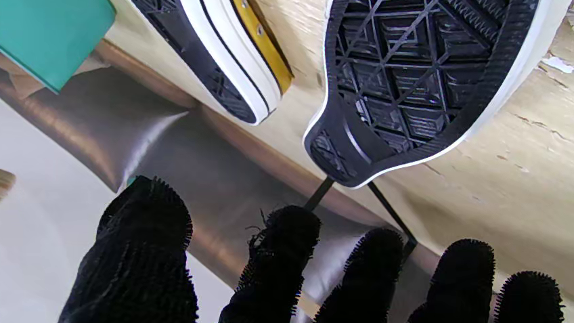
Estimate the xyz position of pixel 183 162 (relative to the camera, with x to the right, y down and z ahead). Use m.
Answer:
(-0.181, 0.002, 0.652)

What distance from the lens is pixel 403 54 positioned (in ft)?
0.49

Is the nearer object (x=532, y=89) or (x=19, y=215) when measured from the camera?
(x=532, y=89)

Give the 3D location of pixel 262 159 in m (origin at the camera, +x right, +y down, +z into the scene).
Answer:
(-0.041, -0.003, 0.625)

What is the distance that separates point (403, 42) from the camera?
14.5 centimetres

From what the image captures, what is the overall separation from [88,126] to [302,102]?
1.655ft

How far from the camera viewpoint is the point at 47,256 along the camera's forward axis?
0.62m

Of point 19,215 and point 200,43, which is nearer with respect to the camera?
point 200,43

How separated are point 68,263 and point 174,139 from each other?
0.27 meters

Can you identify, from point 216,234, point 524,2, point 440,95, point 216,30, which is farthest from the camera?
point 216,234

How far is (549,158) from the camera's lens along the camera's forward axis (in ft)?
0.70

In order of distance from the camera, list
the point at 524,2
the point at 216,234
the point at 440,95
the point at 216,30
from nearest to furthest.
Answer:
the point at 524,2 < the point at 440,95 < the point at 216,30 < the point at 216,234

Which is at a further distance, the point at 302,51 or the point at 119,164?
the point at 119,164

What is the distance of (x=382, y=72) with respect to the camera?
0.16m

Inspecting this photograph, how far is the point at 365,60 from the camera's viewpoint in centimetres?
16.7

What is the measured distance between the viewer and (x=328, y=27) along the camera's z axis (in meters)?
0.17

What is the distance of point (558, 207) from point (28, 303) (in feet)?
2.36

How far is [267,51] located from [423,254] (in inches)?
14.40

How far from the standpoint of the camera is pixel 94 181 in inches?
26.27

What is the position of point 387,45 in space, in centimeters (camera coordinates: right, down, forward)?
(4.1, -4.7, 15.2)

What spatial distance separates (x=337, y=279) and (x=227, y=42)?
1.242ft

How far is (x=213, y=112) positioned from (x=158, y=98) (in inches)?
4.56

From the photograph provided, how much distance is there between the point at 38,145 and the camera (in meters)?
0.70
